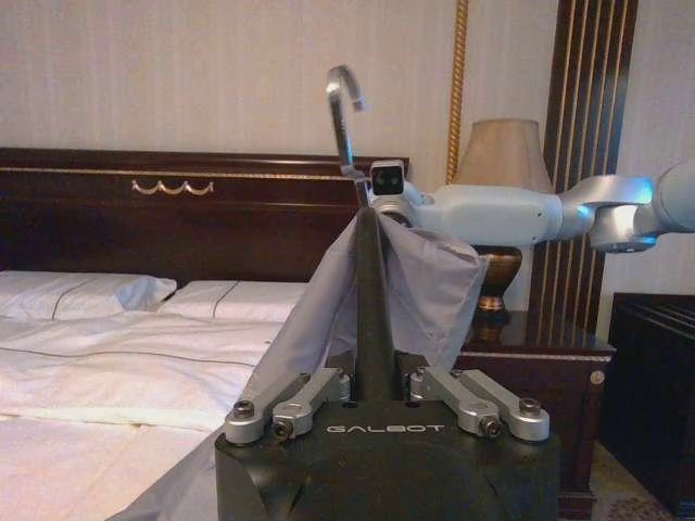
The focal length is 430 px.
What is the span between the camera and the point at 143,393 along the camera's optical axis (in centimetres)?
82.3

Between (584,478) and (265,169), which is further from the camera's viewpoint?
(265,169)

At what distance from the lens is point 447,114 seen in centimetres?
177.1

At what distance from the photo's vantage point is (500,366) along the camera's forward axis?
4.444 ft

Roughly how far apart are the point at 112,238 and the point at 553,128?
191.4 cm

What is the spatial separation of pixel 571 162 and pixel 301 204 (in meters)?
1.141

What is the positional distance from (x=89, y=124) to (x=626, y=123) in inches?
88.69

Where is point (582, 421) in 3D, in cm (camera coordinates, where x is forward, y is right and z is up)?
(137.2, 75.2, -50.3)

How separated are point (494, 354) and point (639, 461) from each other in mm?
831

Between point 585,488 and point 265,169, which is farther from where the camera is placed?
point 265,169

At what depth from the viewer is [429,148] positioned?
5.883 ft

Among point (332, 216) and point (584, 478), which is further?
point (332, 216)

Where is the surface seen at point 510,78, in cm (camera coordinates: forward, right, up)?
(174.2, 66.0, 76.8)

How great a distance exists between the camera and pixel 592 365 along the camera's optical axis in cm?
133.0

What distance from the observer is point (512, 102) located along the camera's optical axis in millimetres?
1758

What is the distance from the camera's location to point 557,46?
170.4 cm

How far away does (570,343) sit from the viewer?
1.400 metres

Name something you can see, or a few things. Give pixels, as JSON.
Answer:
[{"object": "shirt", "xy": [424, 294]}, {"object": "hook", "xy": [339, 122]}]
